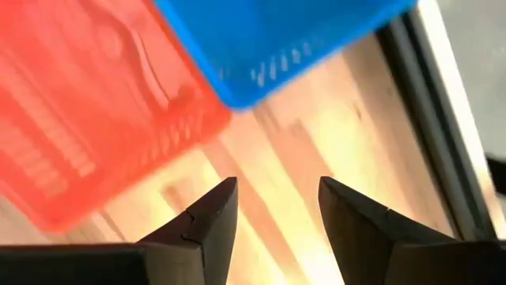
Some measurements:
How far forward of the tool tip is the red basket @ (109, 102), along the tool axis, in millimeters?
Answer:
69 millimeters ahead.
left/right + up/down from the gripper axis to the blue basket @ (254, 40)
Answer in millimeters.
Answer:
It's 13 millimeters left and 59 millimeters up.
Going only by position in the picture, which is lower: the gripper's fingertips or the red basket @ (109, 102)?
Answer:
The gripper's fingertips are lower in the picture.
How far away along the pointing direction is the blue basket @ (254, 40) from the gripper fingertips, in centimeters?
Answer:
Approximately 8 centimeters.
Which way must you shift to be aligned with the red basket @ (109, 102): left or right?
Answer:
That's left.
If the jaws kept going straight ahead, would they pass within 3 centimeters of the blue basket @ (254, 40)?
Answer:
no
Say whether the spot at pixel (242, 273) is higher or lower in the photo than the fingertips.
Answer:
The spot at pixel (242, 273) is lower in the photo.
